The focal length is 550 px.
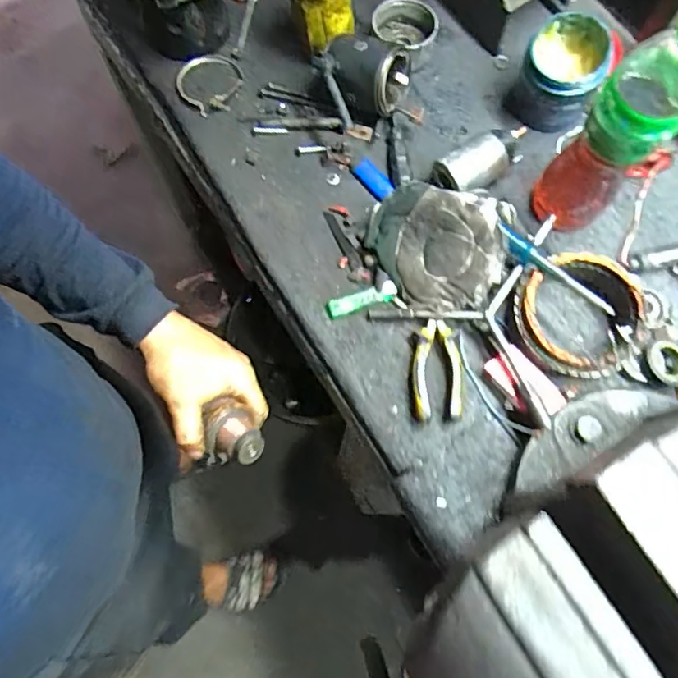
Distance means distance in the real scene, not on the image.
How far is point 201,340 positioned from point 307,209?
9.47 inches

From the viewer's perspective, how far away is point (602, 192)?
1.951ft

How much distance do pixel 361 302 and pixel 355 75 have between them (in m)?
0.253

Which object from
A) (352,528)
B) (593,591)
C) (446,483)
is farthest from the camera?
(352,528)

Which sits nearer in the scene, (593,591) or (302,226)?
(593,591)

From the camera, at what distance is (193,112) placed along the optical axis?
67.7 cm

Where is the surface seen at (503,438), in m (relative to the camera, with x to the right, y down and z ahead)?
(0.171, 0.104, 0.573)

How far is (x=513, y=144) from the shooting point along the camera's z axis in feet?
2.017

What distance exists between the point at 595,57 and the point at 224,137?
1.431ft

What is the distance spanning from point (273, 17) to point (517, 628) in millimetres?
713

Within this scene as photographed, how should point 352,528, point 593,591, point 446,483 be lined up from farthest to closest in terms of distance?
1. point 352,528
2. point 446,483
3. point 593,591

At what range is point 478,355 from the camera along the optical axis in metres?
0.597

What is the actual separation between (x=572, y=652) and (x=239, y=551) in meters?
1.018

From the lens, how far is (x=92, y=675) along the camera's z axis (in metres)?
0.534

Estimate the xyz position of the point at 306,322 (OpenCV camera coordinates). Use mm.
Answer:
(-36, -18, 618)

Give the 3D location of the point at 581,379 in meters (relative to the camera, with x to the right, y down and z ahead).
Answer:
(0.250, 0.042, 0.569)

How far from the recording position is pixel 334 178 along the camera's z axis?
65.2cm

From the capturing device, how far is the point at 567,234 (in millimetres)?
625

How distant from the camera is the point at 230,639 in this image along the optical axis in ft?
4.001

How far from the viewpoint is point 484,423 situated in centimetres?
58.5

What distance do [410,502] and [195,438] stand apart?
0.234 m

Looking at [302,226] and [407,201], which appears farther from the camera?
[302,226]

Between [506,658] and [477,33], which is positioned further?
[477,33]
